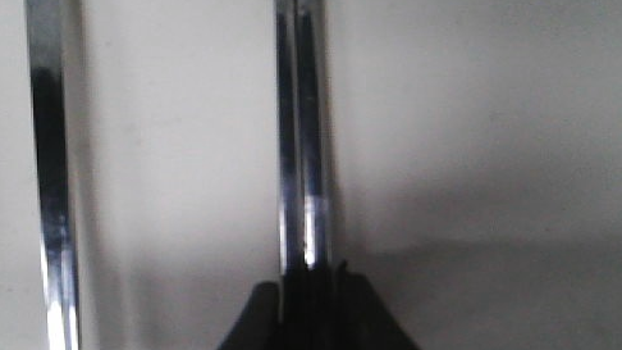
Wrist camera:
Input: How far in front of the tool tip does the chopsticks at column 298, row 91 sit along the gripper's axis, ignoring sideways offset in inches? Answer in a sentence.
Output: The approach-axis offset between the TCP and the chopsticks at column 298, row 91 is 0.9 inches.
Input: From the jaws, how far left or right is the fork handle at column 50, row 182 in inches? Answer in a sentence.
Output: The left/right displacement of the fork handle at column 50, row 182 relative to the tool tip is 2.2 inches left.
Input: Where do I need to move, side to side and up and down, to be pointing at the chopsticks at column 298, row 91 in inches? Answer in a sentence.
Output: Pointing the fingers straight at the chopsticks at column 298, row 91 calls for a shift of 0.1 inches left and 1.5 inches up.
